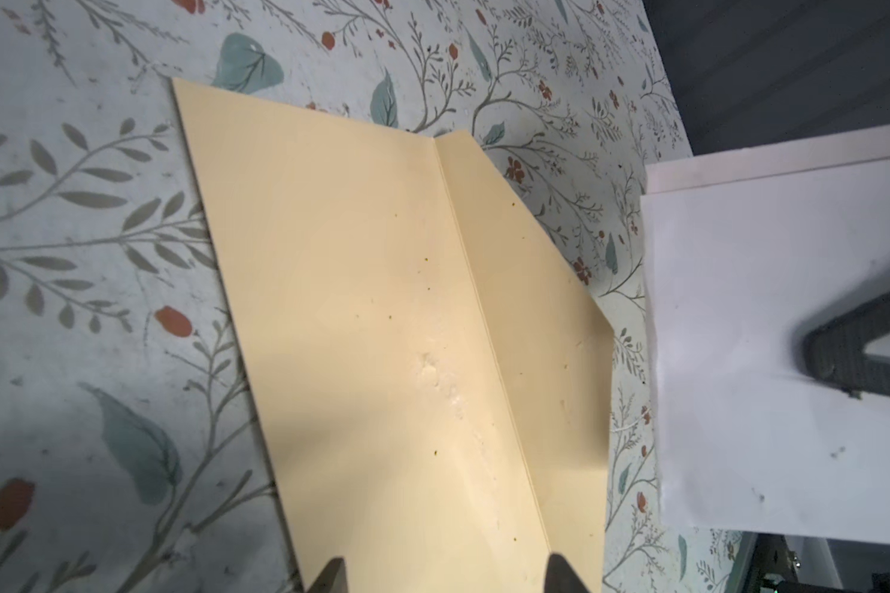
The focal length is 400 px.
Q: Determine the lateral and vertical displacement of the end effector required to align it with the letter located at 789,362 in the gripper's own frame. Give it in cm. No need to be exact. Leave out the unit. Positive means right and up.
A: 12, 2
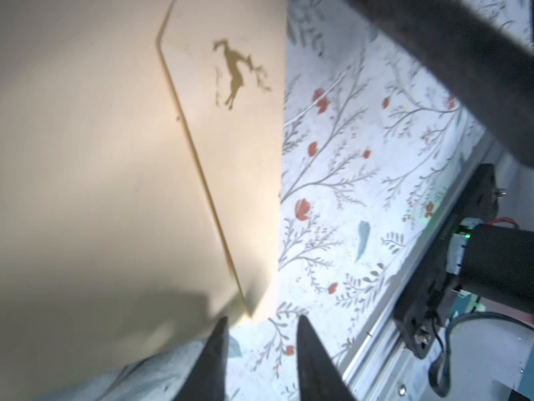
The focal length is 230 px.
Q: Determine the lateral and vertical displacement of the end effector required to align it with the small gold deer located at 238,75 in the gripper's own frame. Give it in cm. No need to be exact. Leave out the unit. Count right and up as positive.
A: -1, 9
